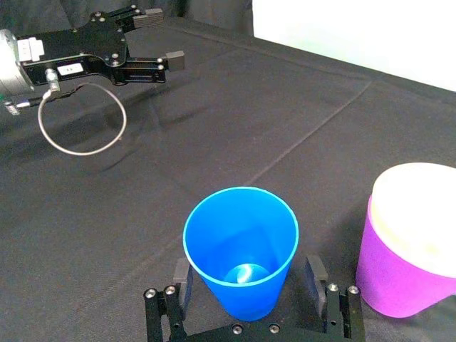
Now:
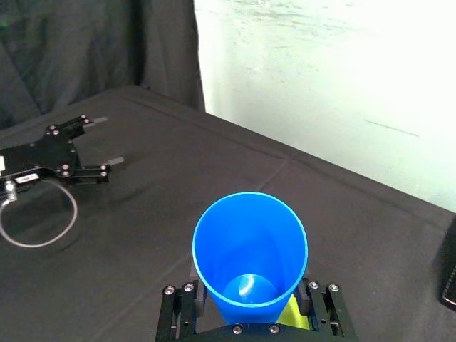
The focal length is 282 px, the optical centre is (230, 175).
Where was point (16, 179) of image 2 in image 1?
[58, 69]
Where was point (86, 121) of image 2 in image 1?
[137, 12]
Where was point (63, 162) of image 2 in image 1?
[111, 51]
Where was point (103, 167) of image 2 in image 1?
[160, 60]
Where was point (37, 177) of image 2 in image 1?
[81, 69]
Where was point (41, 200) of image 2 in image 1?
[84, 120]
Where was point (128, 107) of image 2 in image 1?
[173, 36]
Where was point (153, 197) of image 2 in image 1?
[210, 117]
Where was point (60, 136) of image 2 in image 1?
[107, 23]
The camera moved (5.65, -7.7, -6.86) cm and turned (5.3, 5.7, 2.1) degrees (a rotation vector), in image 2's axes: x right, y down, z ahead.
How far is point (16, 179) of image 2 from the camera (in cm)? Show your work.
Same point in image 1: (58, 69)
Lens distortion: small
With the camera's turn undone = (58, 69) rotated by (-5.3, -5.7, -2.1) degrees = (19, 99)
Disparity in y = 99 - 179 = -80 px
Pixels from centre = 99 - 175 = -76 px
Depth = (focal length * move down - pixels from centre * move ahead) / disparity = (282 * (-7.7) - (-76) * (-6.86)) / (-80) = (-2171.4 - 521.36) / (-80) = -2692.76 / (-80) = 33.7 cm
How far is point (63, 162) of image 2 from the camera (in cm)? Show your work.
Same point in image 1: (111, 51)
Lens distortion: small
With the camera's turn undone = (111, 51) rotated by (-5.3, -5.7, -2.1) degrees = (77, 81)
Disparity in y = 81 - 162 = -81 px
Pixels from centre = 81 - 175 = -94 px
Depth = (focal length * move down - pixels from centre * move ahead) / disparity = (282 * (-7.7) - (-94) * (-6.86)) / (-81) = (-2171.4 - 644.84) / (-81) = -2816.24 / (-81) = 34.8 cm
